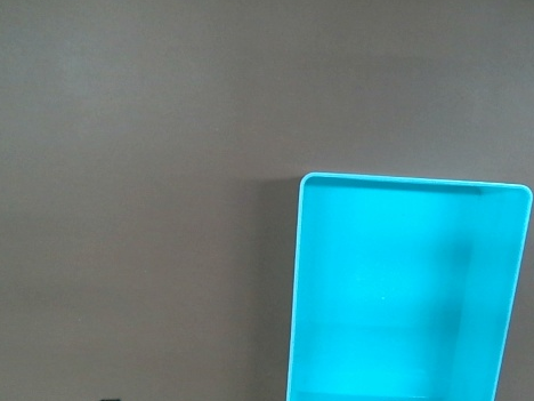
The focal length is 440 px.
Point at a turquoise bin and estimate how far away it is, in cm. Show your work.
Position in the image: (409, 262)
Opposite edges: (293, 307), (508, 320)
Size in pixels = √((508 − 293)² + (320 − 307)²) = 215 px
Real size ≈ 25.7 cm
Distance from the camera = focal length × real size ÷ size in pixels = 440 × 25.7 ÷ 215 = 52.6 cm
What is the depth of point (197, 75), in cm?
52.1
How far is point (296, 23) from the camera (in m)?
0.508
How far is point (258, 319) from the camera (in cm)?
58.9
